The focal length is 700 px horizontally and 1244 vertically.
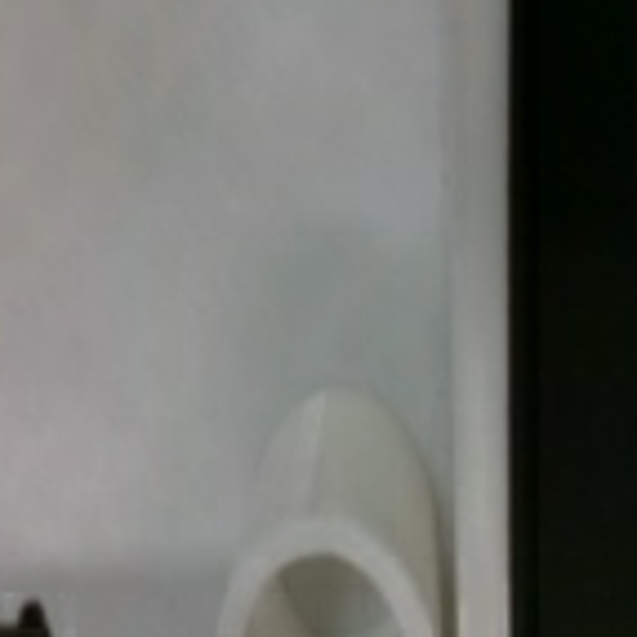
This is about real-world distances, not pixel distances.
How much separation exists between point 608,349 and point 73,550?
0.317 feet

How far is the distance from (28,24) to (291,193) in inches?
1.81

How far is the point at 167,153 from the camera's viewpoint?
11.5 centimetres

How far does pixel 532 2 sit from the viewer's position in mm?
109

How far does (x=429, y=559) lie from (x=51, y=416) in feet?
0.225

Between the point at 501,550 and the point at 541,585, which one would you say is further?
the point at 541,585

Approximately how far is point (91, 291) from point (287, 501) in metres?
0.042

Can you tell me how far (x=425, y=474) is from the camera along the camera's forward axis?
0.119 meters

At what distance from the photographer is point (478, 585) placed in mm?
98

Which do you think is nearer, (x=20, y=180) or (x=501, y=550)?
(x=501, y=550)

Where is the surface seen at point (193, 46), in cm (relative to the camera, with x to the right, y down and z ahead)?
(-2.0, -2.4, 11.1)

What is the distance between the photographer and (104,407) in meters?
0.124

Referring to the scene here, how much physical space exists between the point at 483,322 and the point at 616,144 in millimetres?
36

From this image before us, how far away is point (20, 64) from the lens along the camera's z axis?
0.115m

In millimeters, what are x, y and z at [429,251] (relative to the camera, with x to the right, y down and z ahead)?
(18, -6, 112)

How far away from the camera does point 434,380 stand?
0.116 m

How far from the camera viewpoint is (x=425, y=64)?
0.354 feet

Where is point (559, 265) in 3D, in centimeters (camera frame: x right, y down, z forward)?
(3.9, -0.5, 11.6)

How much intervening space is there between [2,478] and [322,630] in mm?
61

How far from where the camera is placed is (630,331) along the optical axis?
0.117 metres
